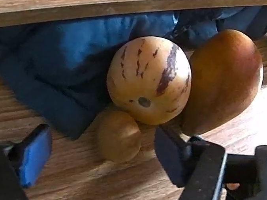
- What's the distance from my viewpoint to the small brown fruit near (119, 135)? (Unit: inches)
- Somewhere near 6.1in.
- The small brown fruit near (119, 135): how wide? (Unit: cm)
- Probably around 2.6cm.
